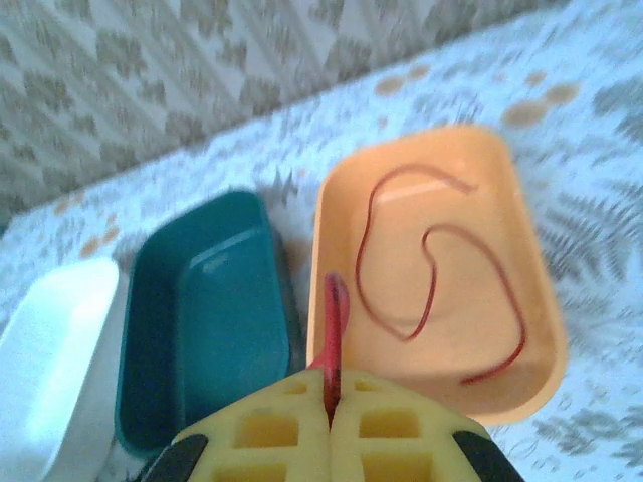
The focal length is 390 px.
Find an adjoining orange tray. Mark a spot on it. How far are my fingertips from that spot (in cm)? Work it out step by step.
Where the fingertips would meet: at (329, 390), depth ≈ 9.3 cm
Adjoining orange tray: at (469, 333), depth ≈ 30.2 cm
Ahead = object depth − fingertip depth = 30.2 − 9.3 = 20.9 cm
Right of the fingertips ≈ 11.1 cm
Down from the fingertips ≈ 3.6 cm
Total distance = √(ahead² + right² + down²) = √(20.9² + 11.1² + 3.6²) = 23.9 cm
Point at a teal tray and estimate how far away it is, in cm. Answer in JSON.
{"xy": [213, 333], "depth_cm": 40.4}
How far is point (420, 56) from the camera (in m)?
0.52
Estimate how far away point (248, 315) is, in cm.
39.8
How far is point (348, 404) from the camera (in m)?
0.07
